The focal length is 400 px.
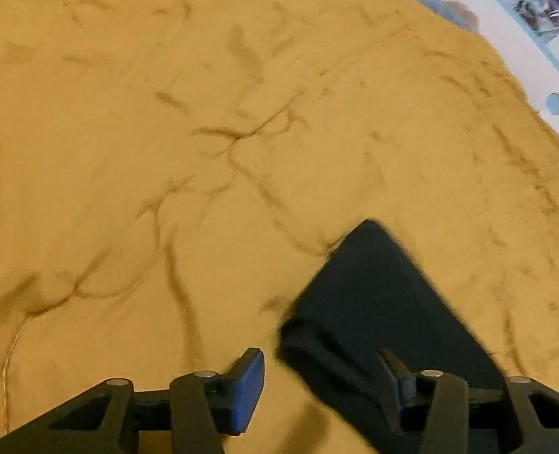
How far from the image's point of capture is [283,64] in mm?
434

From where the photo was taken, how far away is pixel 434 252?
0.40 metres

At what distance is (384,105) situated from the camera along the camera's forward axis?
1.867 feet

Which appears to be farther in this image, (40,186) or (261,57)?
(261,57)

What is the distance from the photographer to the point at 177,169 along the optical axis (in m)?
0.26

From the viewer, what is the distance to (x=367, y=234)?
310 millimetres

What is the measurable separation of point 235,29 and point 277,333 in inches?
13.59

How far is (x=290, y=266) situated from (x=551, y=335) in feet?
1.45

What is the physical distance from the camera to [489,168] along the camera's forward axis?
2.732 feet

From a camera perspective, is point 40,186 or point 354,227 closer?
point 40,186

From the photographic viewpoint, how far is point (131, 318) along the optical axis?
181mm

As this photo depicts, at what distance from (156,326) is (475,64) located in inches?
56.20

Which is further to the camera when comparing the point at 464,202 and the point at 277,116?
the point at 464,202

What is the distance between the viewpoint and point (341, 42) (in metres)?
0.63

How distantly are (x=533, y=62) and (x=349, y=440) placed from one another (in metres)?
1.95

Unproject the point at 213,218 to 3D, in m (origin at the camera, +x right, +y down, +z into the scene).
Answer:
(-0.041, -0.005, 0.249)

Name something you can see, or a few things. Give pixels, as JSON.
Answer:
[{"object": "pants", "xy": [385, 312]}]

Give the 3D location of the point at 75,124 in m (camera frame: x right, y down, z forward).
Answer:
(-0.125, -0.064, 0.220)
